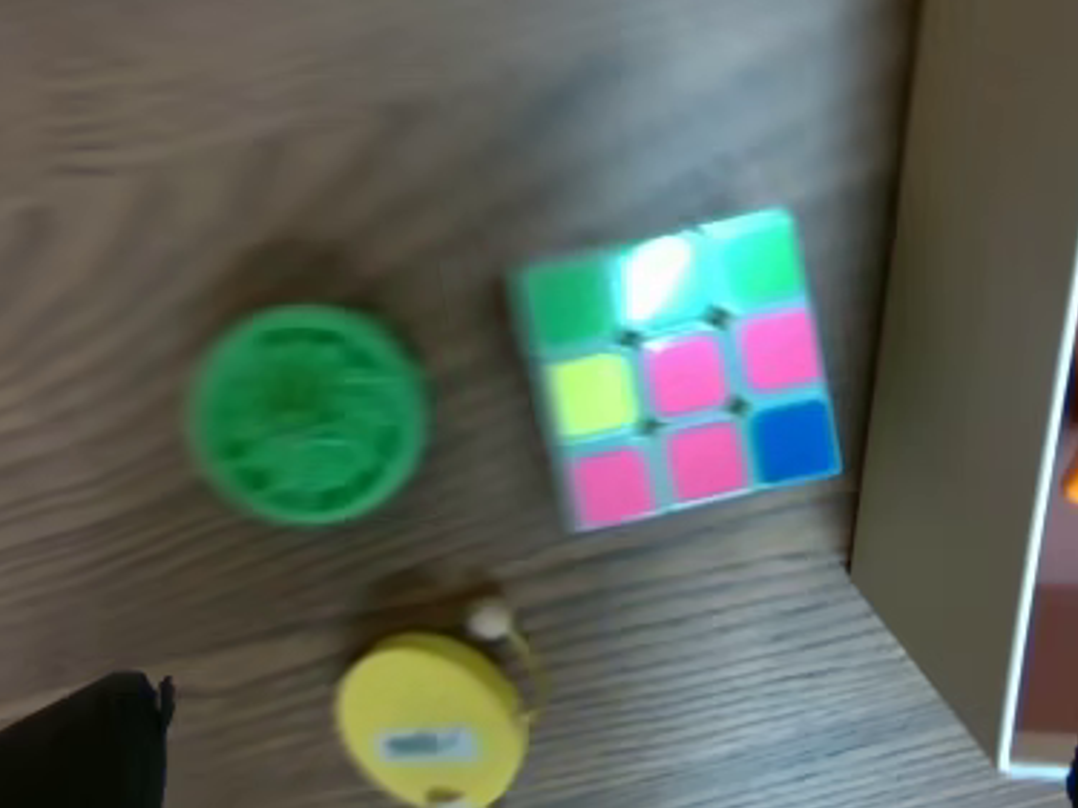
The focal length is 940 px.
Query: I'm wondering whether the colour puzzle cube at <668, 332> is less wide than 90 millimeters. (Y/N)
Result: Y
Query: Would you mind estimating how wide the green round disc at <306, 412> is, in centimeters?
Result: 5.3 centimeters
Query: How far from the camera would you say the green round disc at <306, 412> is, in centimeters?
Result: 21.8 centimeters
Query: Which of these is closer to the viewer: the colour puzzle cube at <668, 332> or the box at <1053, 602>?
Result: The colour puzzle cube
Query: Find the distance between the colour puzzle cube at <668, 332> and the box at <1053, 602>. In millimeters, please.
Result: 143 millimeters
